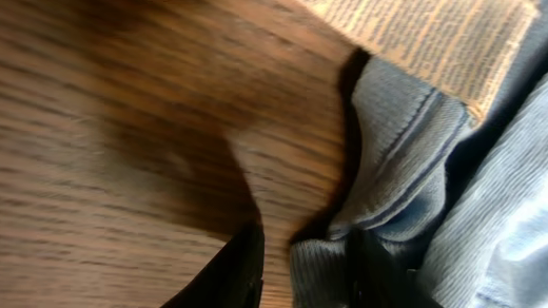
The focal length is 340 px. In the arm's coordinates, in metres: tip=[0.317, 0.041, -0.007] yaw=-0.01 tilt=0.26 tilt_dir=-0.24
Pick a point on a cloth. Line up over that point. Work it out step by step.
Cloth: pixel (534, 245)
Where the gripper would land: (300, 226)
Gap right in the picture ≈ 0.091 m
Gap up in the picture ≈ -0.029 m
Picture right, in the arm's axes = (cos(yaw), sin(yaw)) = (cos(-0.01), sin(-0.01)) = (1.000, -0.010)
Picture up, in the arm's axes = (-sin(yaw), cos(yaw)) = (0.010, 1.000)
Move = gap right * picture right + gap up * picture up = 0.091 * (1.000, -0.010) + (-0.029) * (0.010, 1.000) = (0.091, -0.030) m
Goal = tip + move = (0.317, 0.041) + (0.091, -0.030) = (0.408, 0.011) m
Length of the move = sqrt(0.091^2 + (-0.030)^2) = 0.096 m
Lined up before moving (within 0.02 m)? 0.096 >= 0.02, so no
